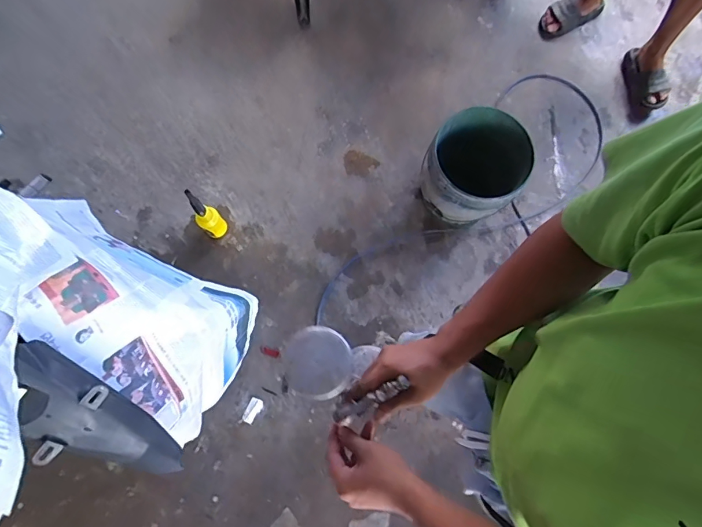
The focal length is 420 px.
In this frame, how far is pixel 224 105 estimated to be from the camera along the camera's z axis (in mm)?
1704

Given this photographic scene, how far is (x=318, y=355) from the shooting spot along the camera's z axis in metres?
0.478

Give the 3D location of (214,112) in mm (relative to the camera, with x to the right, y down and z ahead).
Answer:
(-545, -604, 1695)

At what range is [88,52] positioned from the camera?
1789 mm

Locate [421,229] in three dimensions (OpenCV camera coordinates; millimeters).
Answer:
(261, -127, 1569)

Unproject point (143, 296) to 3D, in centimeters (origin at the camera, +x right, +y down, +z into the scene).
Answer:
(-46.8, 7.5, 96.0)

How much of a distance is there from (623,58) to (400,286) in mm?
1514

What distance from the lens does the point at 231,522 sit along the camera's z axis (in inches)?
52.67

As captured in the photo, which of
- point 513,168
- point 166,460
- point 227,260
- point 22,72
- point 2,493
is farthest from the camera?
point 22,72

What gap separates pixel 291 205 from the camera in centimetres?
157.7

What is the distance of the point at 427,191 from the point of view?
1428mm

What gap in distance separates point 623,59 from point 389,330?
65.28 inches

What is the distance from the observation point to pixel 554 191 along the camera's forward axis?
163.0cm

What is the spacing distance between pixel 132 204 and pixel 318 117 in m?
0.777

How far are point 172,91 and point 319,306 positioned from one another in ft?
3.549

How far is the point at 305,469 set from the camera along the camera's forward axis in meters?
1.433

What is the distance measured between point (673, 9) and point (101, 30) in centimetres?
224.8

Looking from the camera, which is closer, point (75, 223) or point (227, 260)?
point (75, 223)

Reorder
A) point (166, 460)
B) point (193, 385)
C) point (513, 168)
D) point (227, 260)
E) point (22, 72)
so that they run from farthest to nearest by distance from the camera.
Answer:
1. point (22, 72)
2. point (227, 260)
3. point (513, 168)
4. point (193, 385)
5. point (166, 460)

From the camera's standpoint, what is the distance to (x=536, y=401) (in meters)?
0.409

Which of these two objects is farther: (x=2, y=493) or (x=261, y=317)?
(x=261, y=317)

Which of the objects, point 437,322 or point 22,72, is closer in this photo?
point 437,322

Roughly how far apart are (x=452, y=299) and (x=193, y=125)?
121.0 cm
